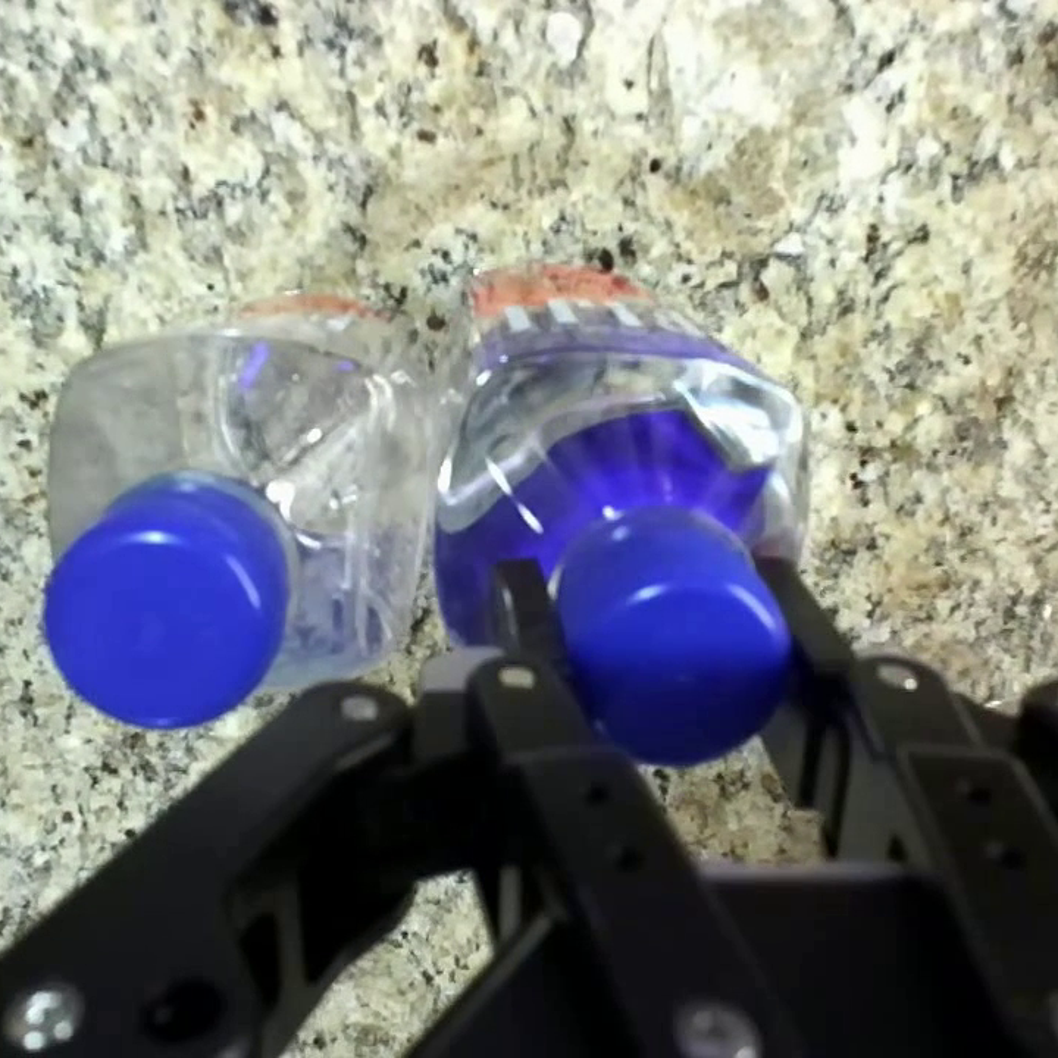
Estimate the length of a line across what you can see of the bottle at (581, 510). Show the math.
Actual span ≈ 6.0 cm
Opposite edges: (437, 492), (801, 539)
Span in the image = √((801 - 437)² + (539 - 492)²) = 367 px
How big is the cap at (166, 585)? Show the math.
Actual span ≈ 3.2 cm
Opposite edges: (166, 475), (166, 726)
Span in the image = 726 - 475 = 251 px
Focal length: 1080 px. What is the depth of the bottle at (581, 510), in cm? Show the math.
Distance from the camera = focal length × actual span / span in the image = 1080 × 6.0 / 367 = 17.7 cm
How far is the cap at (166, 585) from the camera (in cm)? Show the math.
Distance from the camera = focal length × actual span / span in the image = 1080 × 3.2 / 251 = 13.8 cm
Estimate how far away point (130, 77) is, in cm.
28.5
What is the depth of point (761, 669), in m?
0.139
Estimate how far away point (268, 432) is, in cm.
16.1
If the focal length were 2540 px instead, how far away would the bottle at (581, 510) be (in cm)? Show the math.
Distance from the camera = focal length × actual span / span in the image = 2540 × 6.0 / 367 = 41.5 cm
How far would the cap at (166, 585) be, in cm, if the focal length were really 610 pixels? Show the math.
Distance from the camera = focal length × actual span / span in the image = 610 × 3.2 / 251 = 7.8 cm
